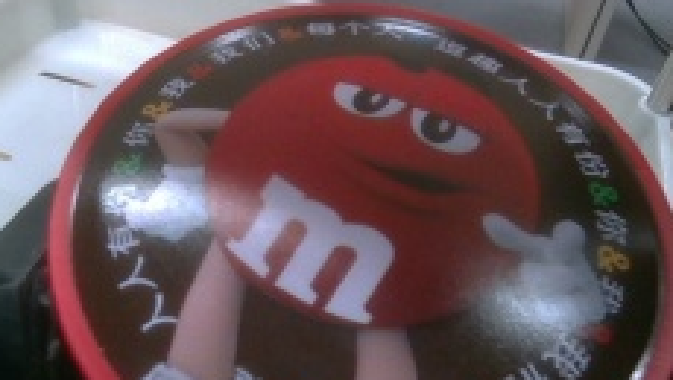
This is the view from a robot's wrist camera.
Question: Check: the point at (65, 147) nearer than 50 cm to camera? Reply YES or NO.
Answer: YES

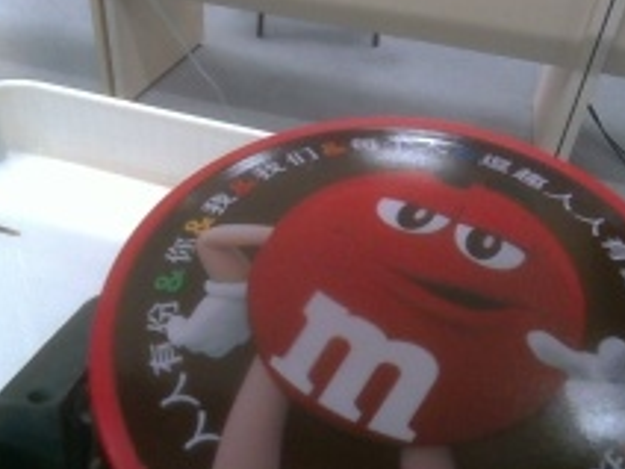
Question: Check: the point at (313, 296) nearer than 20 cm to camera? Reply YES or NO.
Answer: YES

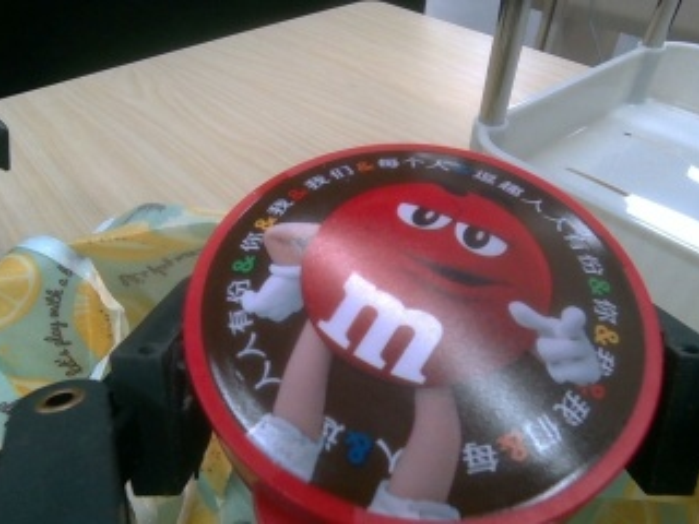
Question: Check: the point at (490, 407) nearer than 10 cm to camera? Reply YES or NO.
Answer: YES

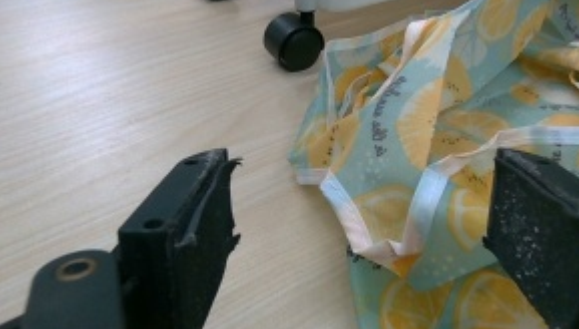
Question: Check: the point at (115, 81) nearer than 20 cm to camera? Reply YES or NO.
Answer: NO

